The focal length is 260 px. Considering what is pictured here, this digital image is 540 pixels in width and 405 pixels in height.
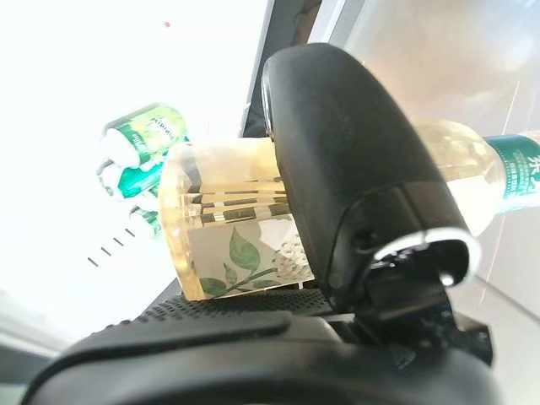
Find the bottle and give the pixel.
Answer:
[227,228]

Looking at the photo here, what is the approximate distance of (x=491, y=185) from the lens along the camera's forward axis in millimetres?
93

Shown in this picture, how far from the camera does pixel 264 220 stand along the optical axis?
0.075 metres

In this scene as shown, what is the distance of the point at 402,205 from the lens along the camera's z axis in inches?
1.79
